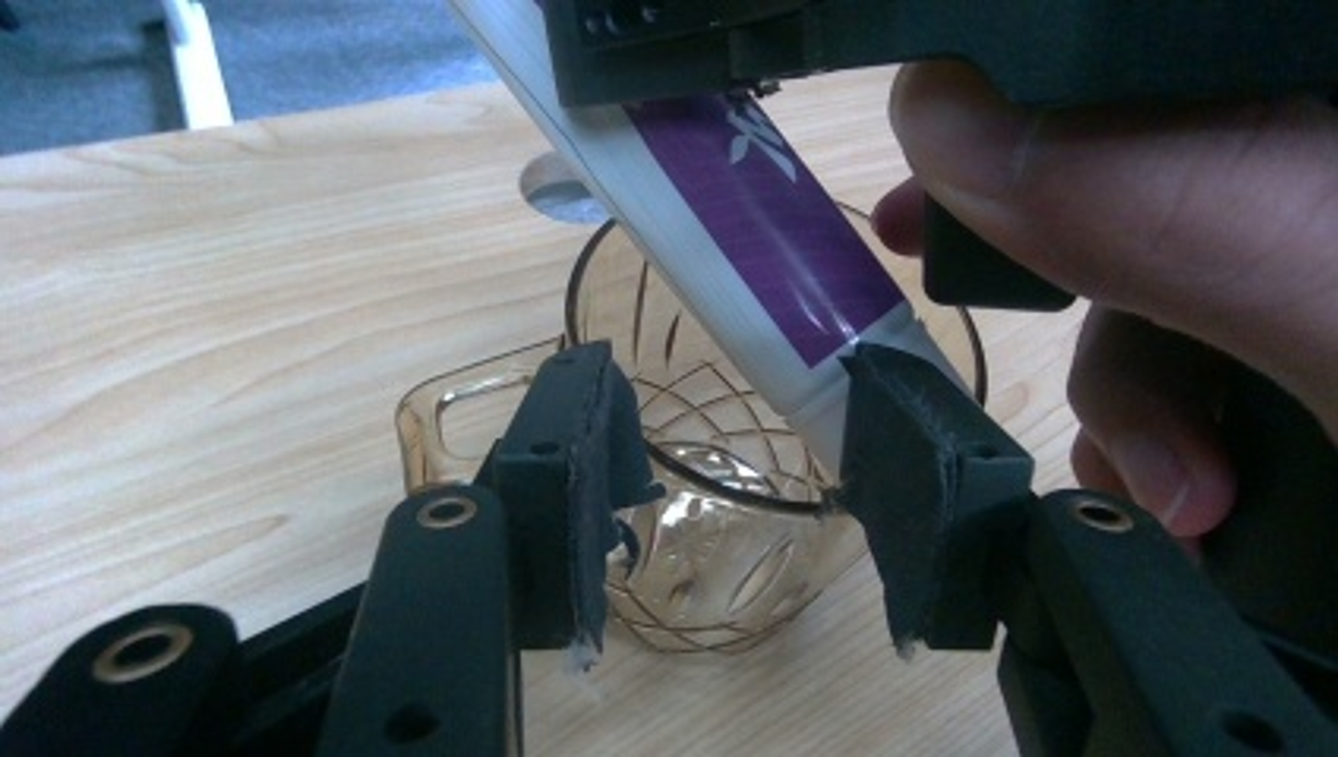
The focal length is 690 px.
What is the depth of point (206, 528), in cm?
18.6
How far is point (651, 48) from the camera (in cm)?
9.5
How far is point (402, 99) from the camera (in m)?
0.315
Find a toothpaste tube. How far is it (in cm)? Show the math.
Pixel: (695, 171)
Edge pixels: (637, 242), (773, 130)
Apparent size = √((773 − 637)² + (242 − 130)²) = 176 px
Actual size ≈ 2.9 cm
Depth = focal length × actual size ÷ apparent size = 690 × 2.9 ÷ 176 = 11.4 cm
